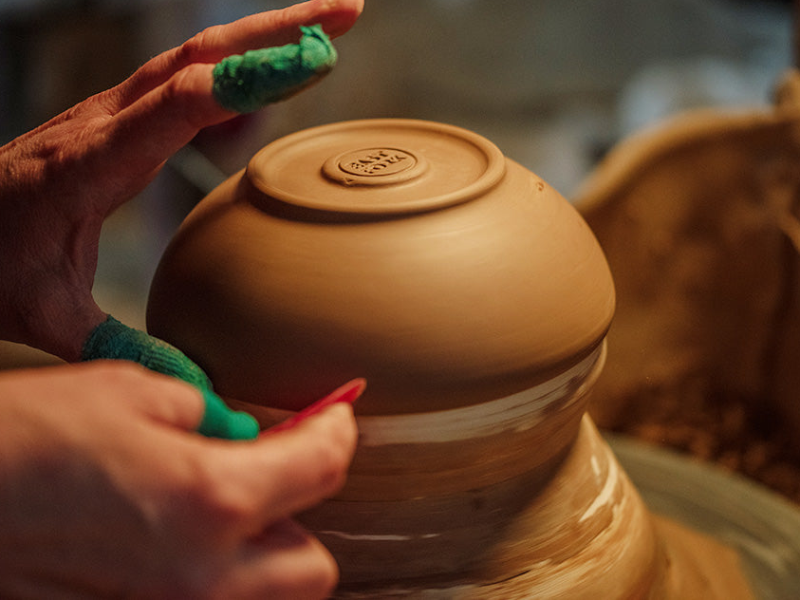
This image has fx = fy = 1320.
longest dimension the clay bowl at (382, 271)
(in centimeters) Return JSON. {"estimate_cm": 13.0}
